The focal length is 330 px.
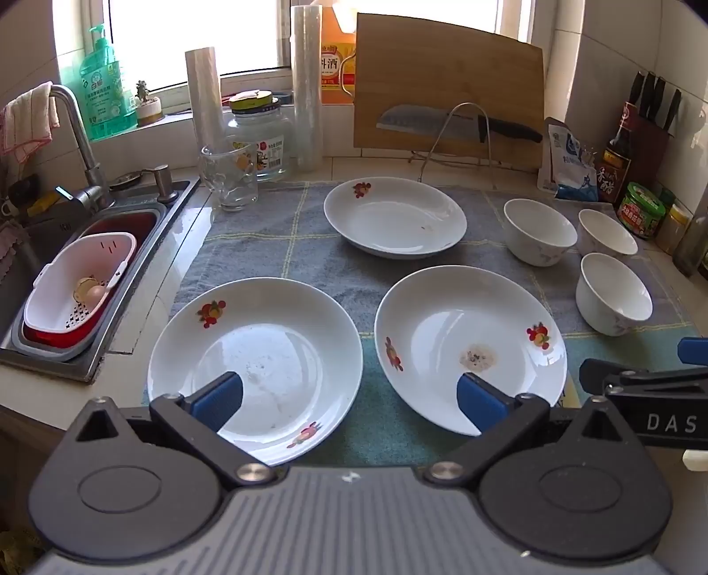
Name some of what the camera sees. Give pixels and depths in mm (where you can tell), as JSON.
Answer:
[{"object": "sink", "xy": [58, 354]}, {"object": "grey-blue cloth", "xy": [275, 248], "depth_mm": 397}, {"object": "pink strainer basket", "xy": [75, 283], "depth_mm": 423}, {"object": "glass", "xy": [228, 177]}]

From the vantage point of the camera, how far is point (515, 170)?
2.005ft

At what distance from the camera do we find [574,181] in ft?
1.677

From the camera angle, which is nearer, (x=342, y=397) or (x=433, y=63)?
(x=342, y=397)

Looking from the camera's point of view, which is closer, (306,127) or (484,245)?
(484,245)

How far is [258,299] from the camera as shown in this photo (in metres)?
0.311

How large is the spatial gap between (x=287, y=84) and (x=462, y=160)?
40.3cm

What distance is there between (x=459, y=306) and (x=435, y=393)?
0.340ft

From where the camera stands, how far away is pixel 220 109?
47.1 centimetres

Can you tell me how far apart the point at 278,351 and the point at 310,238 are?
0.574ft

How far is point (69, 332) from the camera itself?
0.993 feet

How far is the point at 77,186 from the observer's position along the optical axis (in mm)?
580

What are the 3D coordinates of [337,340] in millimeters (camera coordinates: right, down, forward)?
(-11, 37, 279)

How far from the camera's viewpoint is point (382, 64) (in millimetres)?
441

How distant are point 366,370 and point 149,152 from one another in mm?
642

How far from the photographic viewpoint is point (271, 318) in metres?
0.307

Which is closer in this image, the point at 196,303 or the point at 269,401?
the point at 269,401

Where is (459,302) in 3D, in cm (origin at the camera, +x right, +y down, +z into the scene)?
(11.1, 0.6, 32.4)
